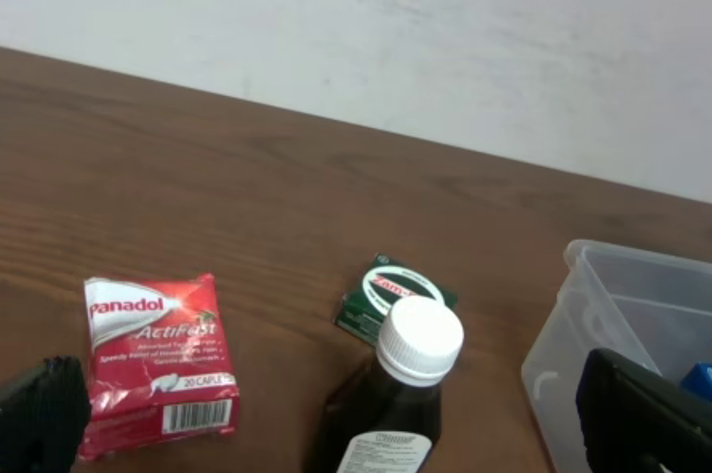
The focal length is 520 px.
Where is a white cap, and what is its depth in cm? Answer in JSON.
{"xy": [421, 329], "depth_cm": 19.5}
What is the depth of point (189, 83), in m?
0.60
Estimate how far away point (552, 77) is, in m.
0.58
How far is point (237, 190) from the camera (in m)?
0.45
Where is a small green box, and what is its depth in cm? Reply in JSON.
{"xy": [389, 282], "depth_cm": 34.8}
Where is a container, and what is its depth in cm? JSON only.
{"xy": [677, 312], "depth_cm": 31.4}
